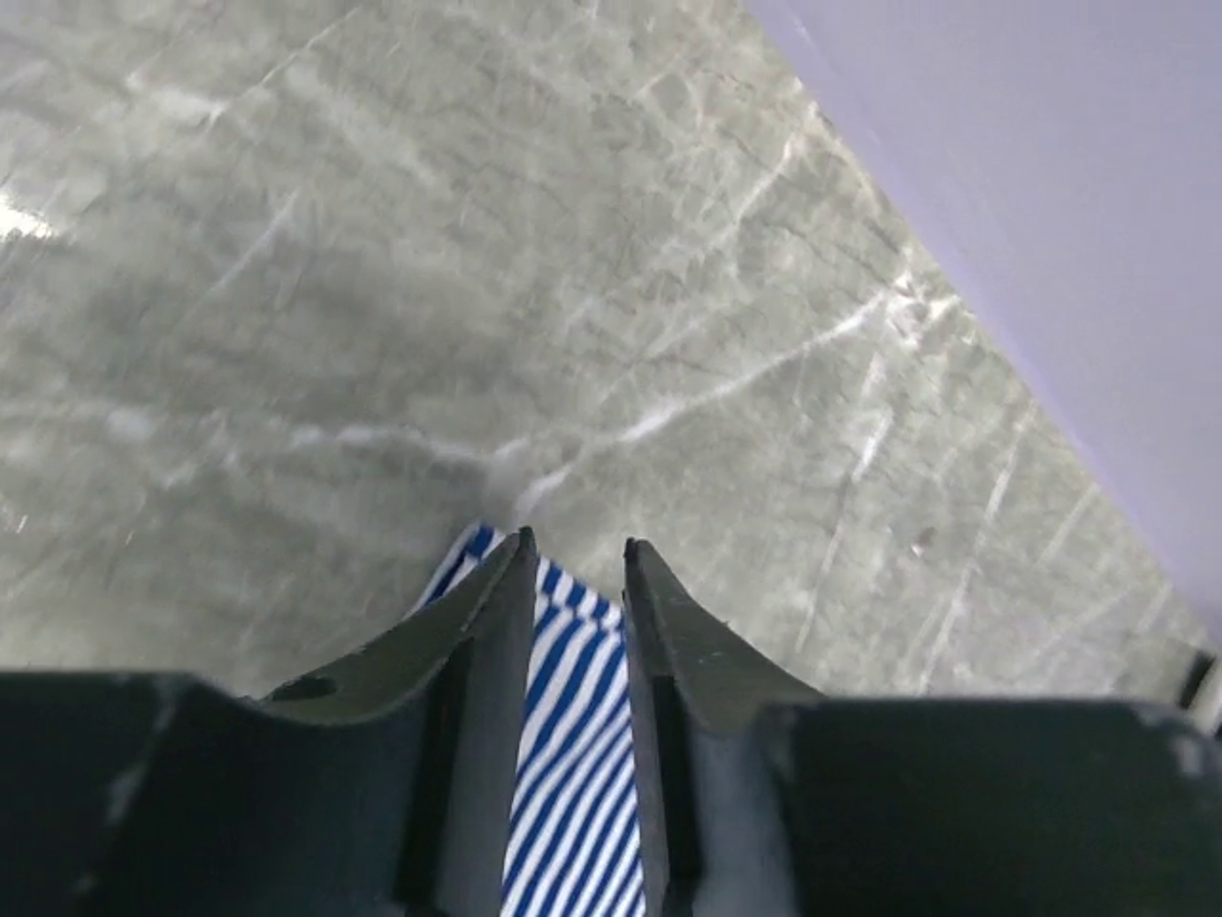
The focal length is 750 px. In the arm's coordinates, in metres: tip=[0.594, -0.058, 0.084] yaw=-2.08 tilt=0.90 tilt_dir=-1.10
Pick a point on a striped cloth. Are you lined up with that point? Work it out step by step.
Striped cloth: at (575, 839)
Where the gripper would land if lowered straight down: (452, 493)
Error right in the picture: about 0.038 m
Error up in the picture: about -0.120 m
Picture right, in the arm's axes = (cos(yaw), sin(yaw)) = (cos(-2.08), sin(-2.08)) = (-0.487, -0.873)
Picture up, in the arm's axes = (-sin(yaw), cos(yaw)) = (0.873, -0.487)
Move = error right * picture right + error up * picture up = 0.038 * (-0.487, -0.873) + (-0.120) * (0.873, -0.487) = (-0.123, 0.025) m
Goal = tip + move = (0.594, -0.058) + (-0.123, 0.025) = (0.471, -0.033) m
Distance to move = sqrt((-0.123)^2 + 0.025^2) = 0.126 m
Lined up (within 0.02 m)? 0.126 >= 0.02, so no
